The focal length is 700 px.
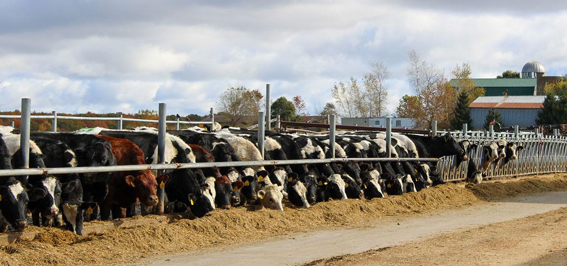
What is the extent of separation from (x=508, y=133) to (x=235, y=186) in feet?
57.3

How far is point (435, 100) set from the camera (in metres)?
72.2

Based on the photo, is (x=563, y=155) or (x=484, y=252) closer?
(x=484, y=252)

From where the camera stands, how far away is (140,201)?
10.6 metres

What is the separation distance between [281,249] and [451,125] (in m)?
65.0

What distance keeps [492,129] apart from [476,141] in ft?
10.2

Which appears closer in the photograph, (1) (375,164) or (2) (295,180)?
(2) (295,180)

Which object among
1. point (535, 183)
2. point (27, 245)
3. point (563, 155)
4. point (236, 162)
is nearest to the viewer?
point (27, 245)

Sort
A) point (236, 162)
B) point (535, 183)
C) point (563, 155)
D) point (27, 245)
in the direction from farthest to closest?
1. point (563, 155)
2. point (535, 183)
3. point (236, 162)
4. point (27, 245)

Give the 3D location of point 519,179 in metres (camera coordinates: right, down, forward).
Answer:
(7.51, 1.48, 22.14)

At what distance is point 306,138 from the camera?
53.1 ft

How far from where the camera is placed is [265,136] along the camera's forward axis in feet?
51.4

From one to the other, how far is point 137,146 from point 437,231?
17.2 ft

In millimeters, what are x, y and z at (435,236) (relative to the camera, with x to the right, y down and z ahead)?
(2284, 1553, 10492)

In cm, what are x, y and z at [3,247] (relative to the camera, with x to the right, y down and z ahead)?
(-321, 131, 798)

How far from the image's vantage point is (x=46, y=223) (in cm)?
912

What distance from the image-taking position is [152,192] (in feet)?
34.0

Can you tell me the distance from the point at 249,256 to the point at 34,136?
13.2ft

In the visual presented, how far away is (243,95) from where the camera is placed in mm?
39594

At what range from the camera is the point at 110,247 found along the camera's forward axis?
8.55m

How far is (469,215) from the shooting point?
13.6 metres

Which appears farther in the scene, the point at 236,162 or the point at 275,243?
the point at 236,162

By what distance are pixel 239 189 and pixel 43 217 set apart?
3.68 metres
